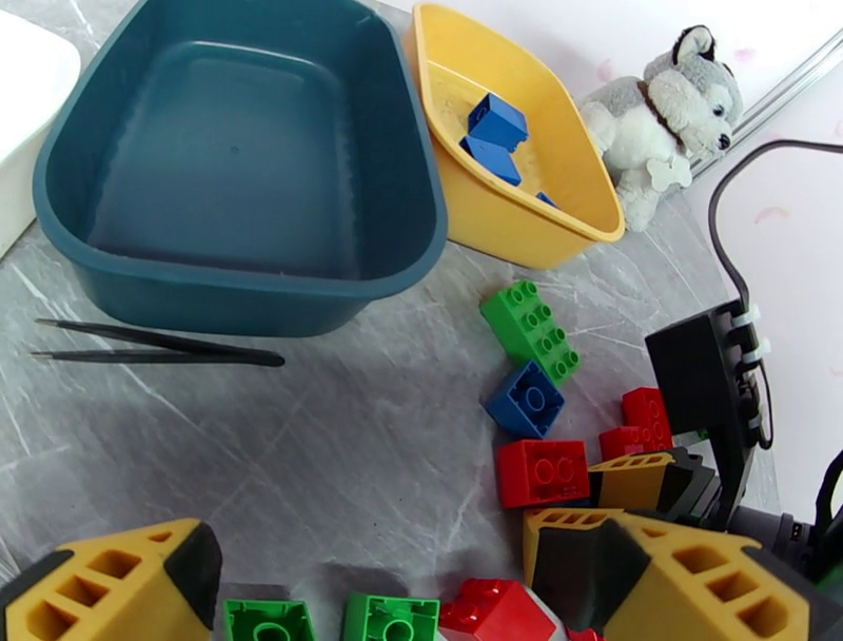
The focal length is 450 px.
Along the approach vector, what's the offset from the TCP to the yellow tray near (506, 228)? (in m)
0.184 meters along the approach axis.
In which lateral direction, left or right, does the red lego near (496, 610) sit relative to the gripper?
My answer: right.
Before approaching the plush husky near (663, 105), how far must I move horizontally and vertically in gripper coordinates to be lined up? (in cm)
Move 23.3 centimeters right and 12.3 centimeters up.
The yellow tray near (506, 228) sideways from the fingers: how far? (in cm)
It's 5.3 centimeters right.
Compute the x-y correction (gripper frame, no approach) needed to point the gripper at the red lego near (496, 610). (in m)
You'd move 0.033 meters right and 0.086 meters down.
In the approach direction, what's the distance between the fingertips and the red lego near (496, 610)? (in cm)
About 2.3 centimeters along the axis.
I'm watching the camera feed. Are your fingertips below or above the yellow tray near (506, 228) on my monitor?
In the image, the fingertips are below the yellow tray near (506, 228).
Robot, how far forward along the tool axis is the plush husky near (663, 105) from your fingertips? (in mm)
Roughly 317 millimeters.
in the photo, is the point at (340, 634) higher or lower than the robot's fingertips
In the photo, the point at (340, 634) appears lower than the robot's fingertips.
